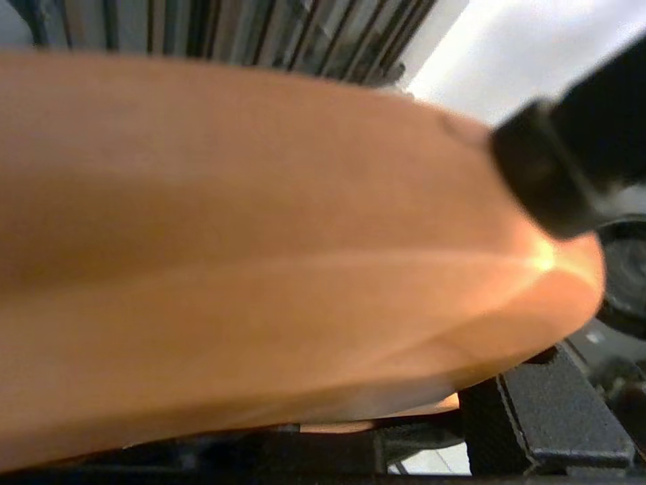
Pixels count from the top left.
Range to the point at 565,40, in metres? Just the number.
1.181
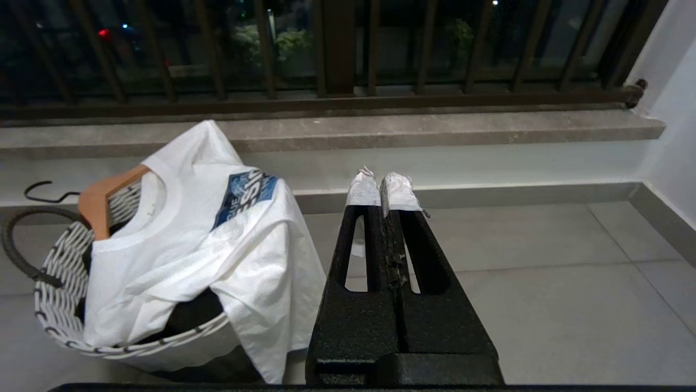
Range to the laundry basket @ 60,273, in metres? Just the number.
0.531
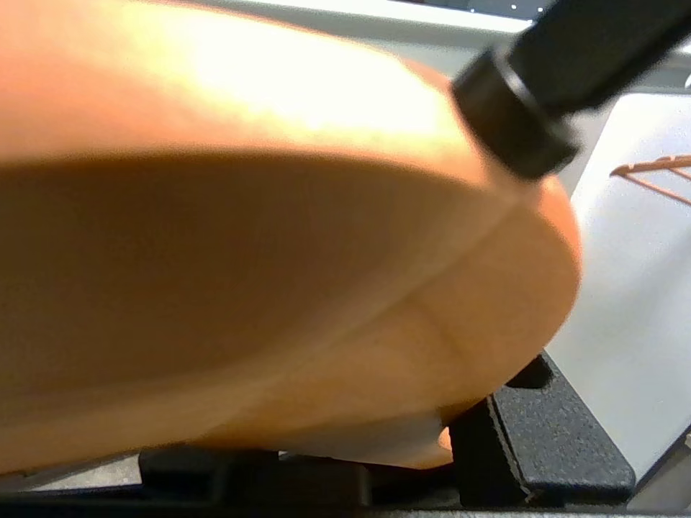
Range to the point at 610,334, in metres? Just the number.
1.568
